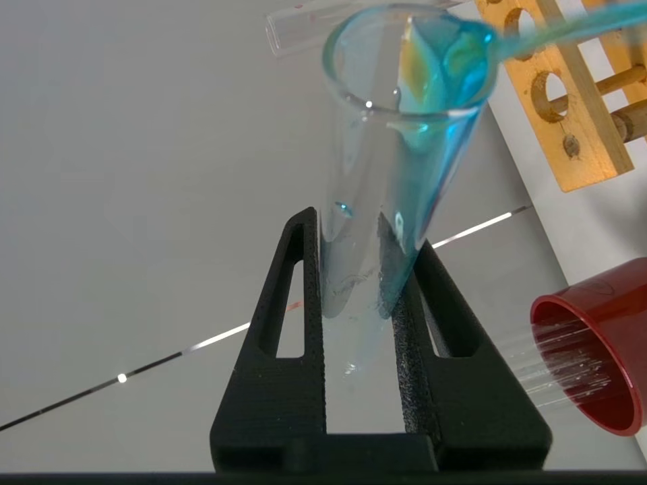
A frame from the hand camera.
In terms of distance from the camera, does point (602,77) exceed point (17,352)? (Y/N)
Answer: N
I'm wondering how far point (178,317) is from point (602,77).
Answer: Approx. 0.360 metres
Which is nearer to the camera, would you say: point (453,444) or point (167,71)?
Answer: Point (453,444)
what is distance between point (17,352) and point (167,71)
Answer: Approx. 0.280 metres
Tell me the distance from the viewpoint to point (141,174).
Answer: Approx. 0.381 metres
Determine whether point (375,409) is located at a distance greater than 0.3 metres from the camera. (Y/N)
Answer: Y
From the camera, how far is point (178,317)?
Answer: Approx. 0.381 metres
